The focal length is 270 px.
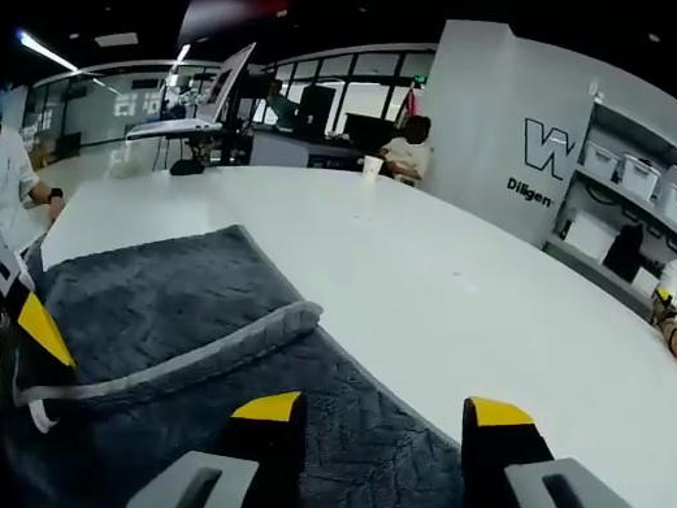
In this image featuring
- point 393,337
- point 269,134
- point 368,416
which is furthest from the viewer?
point 269,134

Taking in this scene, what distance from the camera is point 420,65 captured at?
123.87 inches

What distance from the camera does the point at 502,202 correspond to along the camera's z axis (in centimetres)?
227.6

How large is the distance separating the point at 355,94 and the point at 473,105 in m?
2.461

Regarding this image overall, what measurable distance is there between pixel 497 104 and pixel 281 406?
2.945 metres

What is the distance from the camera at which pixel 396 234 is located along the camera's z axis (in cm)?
50.5

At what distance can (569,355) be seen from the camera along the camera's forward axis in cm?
24.9

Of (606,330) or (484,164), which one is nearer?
(606,330)

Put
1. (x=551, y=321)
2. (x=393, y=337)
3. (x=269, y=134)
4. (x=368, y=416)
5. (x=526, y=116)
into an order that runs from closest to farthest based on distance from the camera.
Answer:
1. (x=368, y=416)
2. (x=393, y=337)
3. (x=551, y=321)
4. (x=526, y=116)
5. (x=269, y=134)

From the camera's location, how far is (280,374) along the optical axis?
17.7 cm

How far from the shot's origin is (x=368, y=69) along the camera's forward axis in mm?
3830

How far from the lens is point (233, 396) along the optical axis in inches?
5.96

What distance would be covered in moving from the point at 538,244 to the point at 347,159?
1988 millimetres

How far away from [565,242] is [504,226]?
2.766 ft

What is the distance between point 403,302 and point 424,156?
231.5 cm

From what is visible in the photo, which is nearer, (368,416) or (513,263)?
(368,416)

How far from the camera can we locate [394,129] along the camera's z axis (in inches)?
106.84

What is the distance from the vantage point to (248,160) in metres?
3.263

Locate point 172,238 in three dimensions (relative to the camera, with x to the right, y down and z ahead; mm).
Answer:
(-228, -25, 325)

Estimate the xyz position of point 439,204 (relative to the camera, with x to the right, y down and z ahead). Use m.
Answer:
(0.348, -0.176, 0.899)

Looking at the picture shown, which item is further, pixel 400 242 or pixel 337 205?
pixel 337 205

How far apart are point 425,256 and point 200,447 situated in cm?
40.9

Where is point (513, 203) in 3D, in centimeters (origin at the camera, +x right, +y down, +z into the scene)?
(164.2, -51.6, 219.4)
